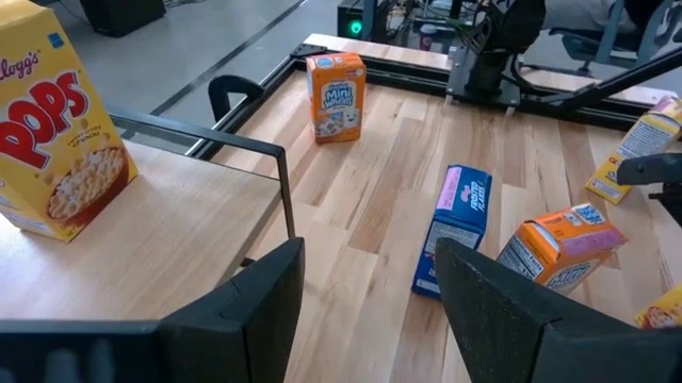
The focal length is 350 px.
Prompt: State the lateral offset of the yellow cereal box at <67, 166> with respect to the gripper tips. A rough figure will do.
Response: 7 inches to the left

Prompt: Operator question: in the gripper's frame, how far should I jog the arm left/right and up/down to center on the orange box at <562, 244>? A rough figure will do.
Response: 6 inches to the right, then 3 inches down

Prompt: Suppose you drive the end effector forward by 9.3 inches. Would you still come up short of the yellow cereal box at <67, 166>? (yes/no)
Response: no

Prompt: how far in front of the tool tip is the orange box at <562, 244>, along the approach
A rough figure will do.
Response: 5 inches

